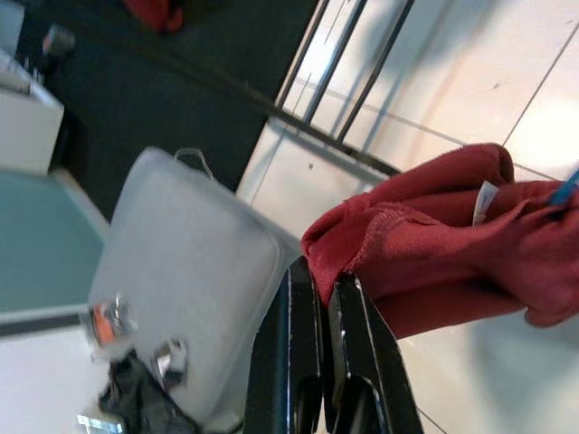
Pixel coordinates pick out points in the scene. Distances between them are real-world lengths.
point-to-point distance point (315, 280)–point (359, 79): 1032 mm
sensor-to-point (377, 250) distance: 94 mm
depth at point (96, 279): 1072 mm
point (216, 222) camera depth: 781 mm
